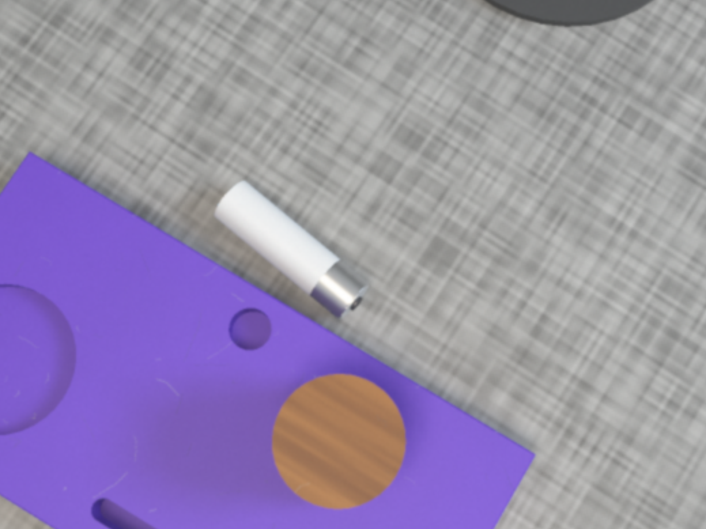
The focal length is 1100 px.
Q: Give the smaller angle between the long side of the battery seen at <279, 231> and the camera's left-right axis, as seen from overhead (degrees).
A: 40°
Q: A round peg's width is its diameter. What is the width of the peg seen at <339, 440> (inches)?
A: 1.3 inches
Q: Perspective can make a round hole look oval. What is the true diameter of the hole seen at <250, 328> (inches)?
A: 0.5 inches
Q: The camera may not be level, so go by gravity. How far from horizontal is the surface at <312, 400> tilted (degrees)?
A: 0°
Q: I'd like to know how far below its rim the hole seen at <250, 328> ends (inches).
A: 0.3 inches
